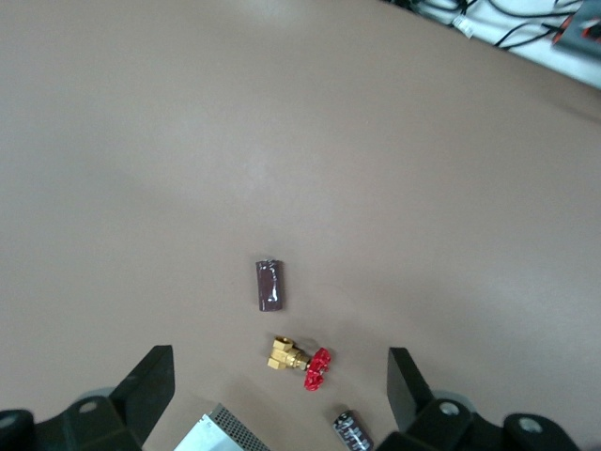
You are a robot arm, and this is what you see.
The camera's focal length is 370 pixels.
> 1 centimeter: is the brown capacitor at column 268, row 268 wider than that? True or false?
True.
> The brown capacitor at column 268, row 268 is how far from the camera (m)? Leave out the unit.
0.452
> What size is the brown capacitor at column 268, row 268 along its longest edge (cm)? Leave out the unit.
6.1
